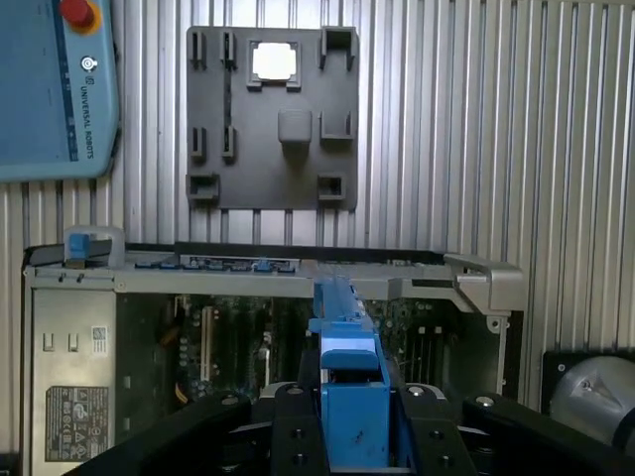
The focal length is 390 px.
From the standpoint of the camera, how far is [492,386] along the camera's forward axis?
344 mm

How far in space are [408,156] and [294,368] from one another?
0.973 feet

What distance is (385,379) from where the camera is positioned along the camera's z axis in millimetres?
115

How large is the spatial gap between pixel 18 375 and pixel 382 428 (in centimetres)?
55.7

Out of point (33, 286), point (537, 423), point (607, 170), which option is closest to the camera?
point (537, 423)

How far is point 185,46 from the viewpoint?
0.47 metres

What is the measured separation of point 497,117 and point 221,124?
34.3 centimetres

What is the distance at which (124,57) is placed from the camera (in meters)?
0.46

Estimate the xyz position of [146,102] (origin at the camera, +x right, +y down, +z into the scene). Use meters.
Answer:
(-0.205, -0.168, 0.465)

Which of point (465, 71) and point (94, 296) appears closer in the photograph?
point (94, 296)

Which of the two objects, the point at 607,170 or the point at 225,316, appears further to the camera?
the point at 607,170

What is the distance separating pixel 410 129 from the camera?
0.48 m

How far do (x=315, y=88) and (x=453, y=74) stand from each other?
176mm

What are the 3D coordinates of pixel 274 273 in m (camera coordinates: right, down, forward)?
(-0.037, 0.026, 0.337)

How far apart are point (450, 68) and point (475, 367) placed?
0.36 metres

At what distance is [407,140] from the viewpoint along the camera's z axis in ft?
1.59

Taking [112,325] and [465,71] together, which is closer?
[112,325]

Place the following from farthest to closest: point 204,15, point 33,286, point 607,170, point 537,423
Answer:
point 607,170 → point 204,15 → point 33,286 → point 537,423

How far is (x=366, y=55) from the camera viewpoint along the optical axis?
0.48 meters

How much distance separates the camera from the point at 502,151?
49.1 cm

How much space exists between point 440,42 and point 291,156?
9.27 inches

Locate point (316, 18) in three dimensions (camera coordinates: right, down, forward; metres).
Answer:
(-0.001, -0.274, 0.474)

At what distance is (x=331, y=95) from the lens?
1.551 ft
